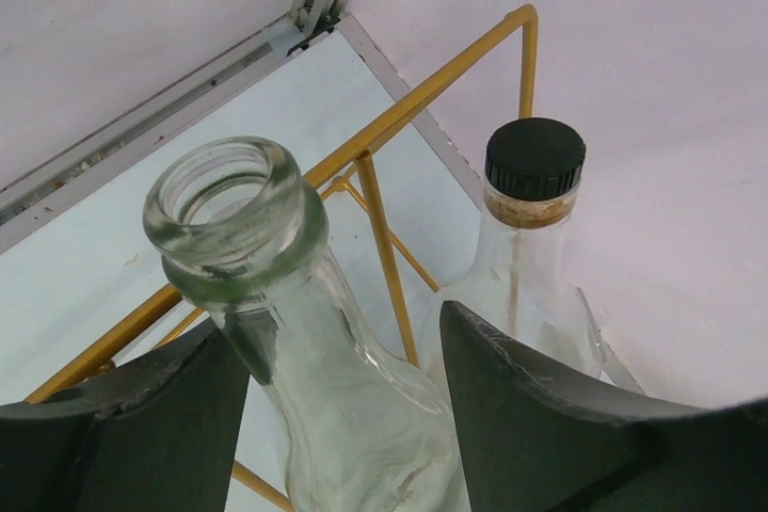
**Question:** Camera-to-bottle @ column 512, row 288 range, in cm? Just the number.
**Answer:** 17.6

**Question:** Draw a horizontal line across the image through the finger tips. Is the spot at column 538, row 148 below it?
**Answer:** no

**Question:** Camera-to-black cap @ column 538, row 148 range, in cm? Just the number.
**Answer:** 13.6

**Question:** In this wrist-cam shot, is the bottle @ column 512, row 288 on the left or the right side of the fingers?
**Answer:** right

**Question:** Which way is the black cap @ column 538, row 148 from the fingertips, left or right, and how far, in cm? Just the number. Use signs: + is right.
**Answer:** 5.8

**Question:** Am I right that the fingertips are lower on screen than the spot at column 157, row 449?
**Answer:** no

